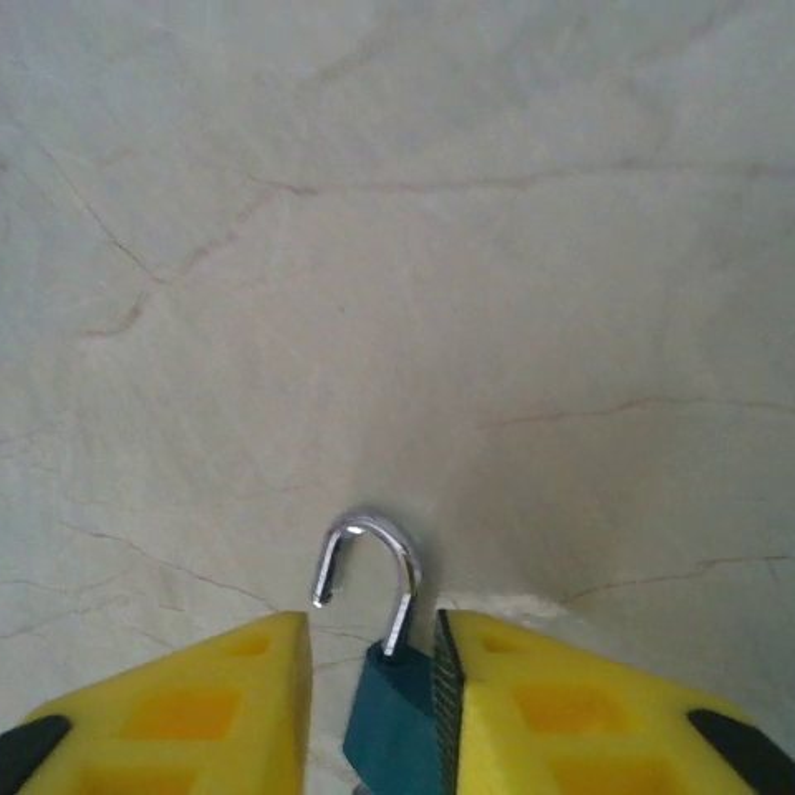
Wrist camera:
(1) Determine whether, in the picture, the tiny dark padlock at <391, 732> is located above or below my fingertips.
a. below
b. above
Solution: a
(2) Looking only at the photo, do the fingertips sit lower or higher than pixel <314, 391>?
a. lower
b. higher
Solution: a
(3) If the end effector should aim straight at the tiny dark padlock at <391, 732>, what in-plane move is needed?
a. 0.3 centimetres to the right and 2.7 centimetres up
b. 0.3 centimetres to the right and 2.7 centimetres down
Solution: b
